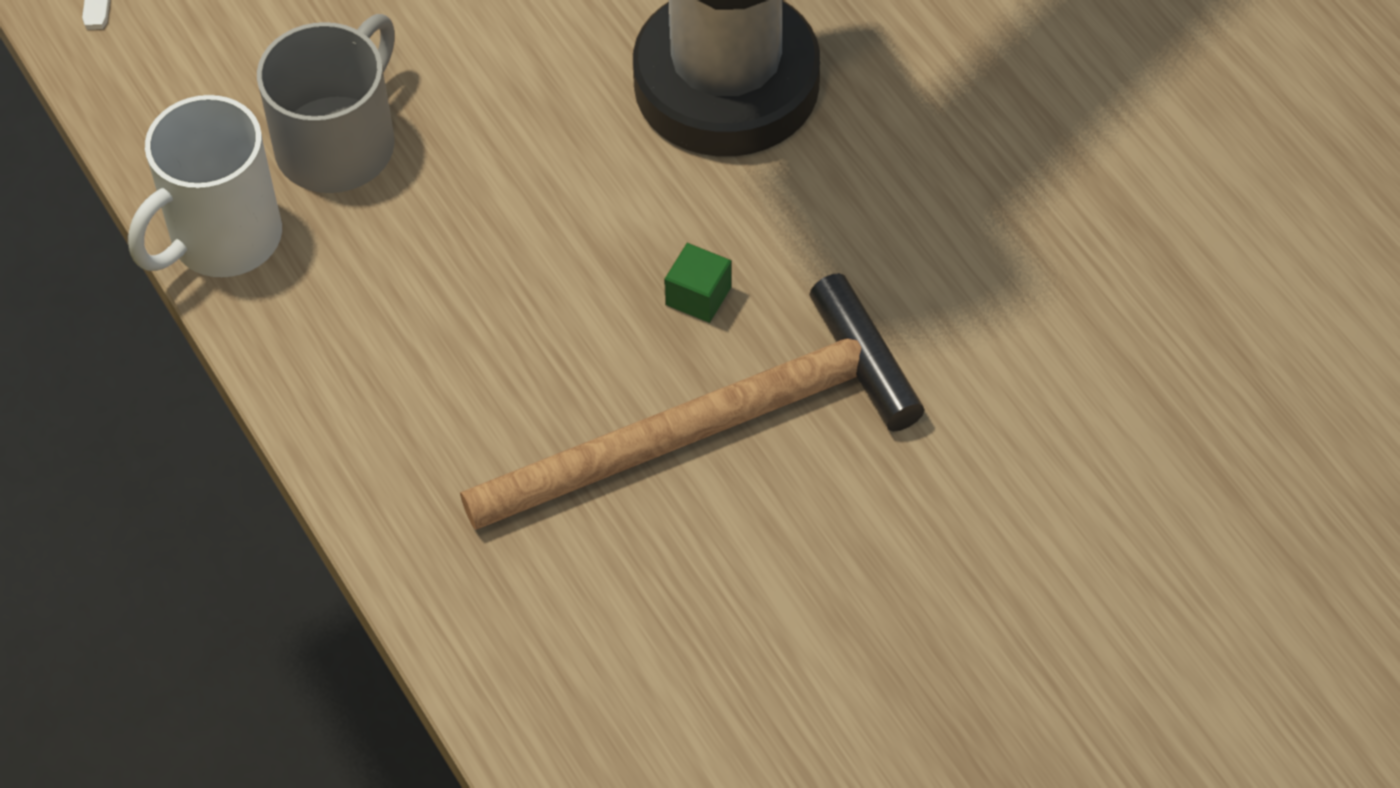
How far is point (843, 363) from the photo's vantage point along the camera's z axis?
1850mm

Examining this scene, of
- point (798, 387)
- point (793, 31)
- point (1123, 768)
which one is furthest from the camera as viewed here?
point (793, 31)

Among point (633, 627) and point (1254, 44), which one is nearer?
point (633, 627)

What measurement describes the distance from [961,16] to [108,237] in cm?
124.8

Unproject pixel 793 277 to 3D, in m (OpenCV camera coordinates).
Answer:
(0.061, -0.076, 1.914)

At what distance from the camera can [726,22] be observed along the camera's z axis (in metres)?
1.889

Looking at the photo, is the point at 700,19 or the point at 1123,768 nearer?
the point at 1123,768

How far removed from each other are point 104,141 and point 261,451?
272 mm

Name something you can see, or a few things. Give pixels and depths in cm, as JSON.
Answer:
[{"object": "hammer", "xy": [719, 410], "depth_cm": 183.2}]

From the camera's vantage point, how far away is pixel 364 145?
193.1 cm

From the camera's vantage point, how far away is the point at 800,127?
1.975 m

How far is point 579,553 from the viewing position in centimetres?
180.5

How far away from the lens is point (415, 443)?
1.850 meters

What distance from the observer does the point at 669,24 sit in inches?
78.18

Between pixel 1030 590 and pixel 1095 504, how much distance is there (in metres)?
0.074

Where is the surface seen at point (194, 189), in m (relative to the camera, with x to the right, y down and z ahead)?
(-0.316, -0.128, 1.842)

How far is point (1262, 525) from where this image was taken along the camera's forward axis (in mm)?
1808

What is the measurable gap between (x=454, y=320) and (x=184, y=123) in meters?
0.214
